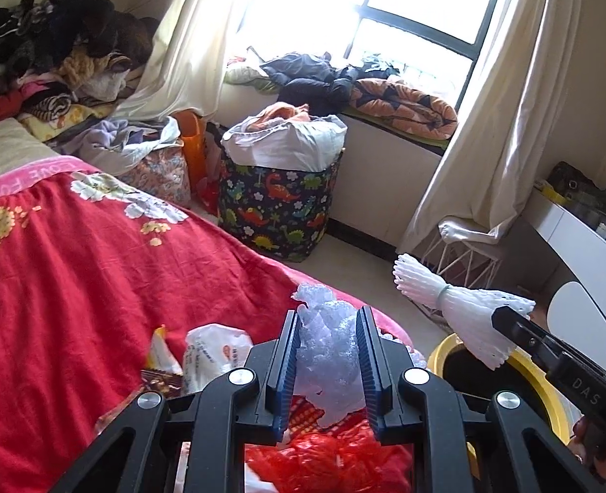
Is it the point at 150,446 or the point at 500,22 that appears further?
the point at 500,22

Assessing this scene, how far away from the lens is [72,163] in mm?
531

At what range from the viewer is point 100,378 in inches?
7.79

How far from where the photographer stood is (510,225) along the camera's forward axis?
110.2 centimetres

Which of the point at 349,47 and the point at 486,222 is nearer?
the point at 486,222

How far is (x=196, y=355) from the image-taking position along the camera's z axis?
212 mm

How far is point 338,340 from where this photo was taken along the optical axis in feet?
0.38

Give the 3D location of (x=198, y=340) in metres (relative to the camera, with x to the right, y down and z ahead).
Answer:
(-0.080, 0.070, 0.212)

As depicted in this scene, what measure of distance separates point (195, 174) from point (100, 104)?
27.37 inches

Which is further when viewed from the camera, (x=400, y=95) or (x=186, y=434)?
(x=400, y=95)

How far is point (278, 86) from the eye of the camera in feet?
4.80

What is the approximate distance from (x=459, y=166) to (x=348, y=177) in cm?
56.8

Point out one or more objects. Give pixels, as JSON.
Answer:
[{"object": "red floral bed", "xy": [54, 280]}]

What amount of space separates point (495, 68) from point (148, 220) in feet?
4.40

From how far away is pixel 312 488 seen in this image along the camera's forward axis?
0.545 ft

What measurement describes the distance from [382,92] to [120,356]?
1508mm

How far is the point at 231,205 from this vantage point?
4.288ft

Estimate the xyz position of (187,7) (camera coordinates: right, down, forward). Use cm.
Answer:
(-63.9, -126.0, 114.9)
